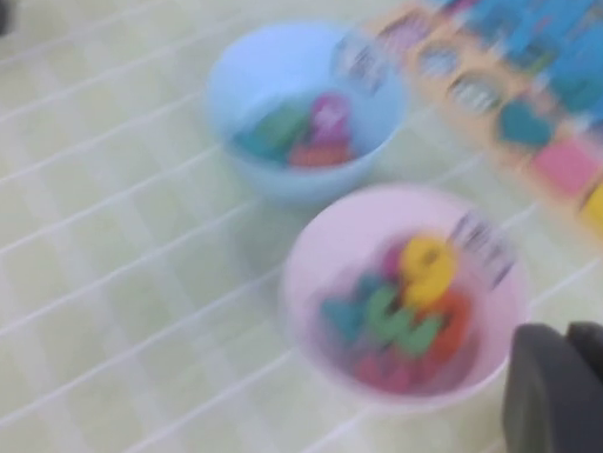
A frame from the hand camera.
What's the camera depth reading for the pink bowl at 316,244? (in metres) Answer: 0.388 metres.
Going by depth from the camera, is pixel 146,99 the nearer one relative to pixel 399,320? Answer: No.
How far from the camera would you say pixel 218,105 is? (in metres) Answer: 0.453 metres.
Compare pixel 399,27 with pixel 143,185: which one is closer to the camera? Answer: Pixel 143,185.
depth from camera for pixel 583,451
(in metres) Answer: 0.076 metres.
